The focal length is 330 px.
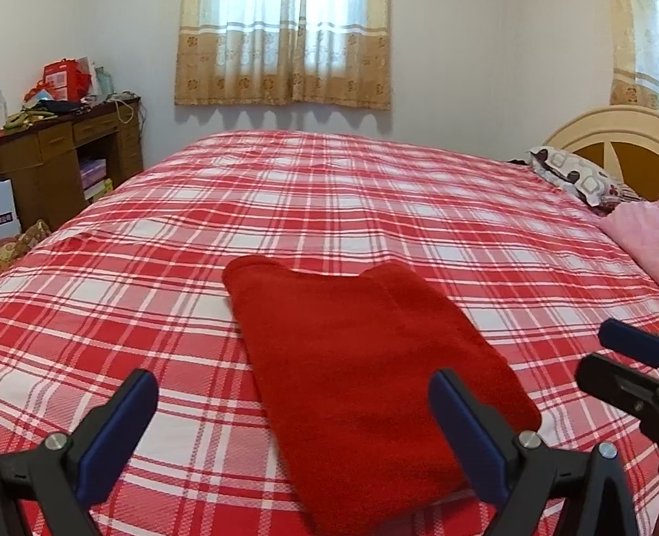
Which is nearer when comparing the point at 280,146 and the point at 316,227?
the point at 316,227

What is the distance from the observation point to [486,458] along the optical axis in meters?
0.064

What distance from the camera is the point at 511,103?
6.412ft

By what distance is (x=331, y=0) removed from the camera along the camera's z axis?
1.631 meters

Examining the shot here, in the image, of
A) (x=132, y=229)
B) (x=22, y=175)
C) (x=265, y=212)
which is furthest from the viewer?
(x=22, y=175)

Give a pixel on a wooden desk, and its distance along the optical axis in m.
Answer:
(59, 154), 1.184 m

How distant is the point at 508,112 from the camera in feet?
6.604

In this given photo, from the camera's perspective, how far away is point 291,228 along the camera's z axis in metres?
0.523

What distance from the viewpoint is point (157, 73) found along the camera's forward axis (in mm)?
1828

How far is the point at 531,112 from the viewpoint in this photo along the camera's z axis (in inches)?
68.41

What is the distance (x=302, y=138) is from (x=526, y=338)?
1.139 meters

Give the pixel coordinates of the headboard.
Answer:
[646, 142]

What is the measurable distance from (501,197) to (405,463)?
889mm

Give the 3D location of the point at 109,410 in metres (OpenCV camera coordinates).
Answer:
(-0.059, 0.039, 0.067)

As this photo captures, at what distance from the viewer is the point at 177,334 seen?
0.291m

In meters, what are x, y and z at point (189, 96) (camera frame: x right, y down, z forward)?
(-0.948, -1.224, 1.903)

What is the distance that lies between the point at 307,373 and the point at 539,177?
1.532 m

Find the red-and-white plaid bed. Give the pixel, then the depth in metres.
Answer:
(354,191), 0.697 metres

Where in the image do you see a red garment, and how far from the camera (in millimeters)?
(354, 340), 235 millimeters

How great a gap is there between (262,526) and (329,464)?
0.075 meters
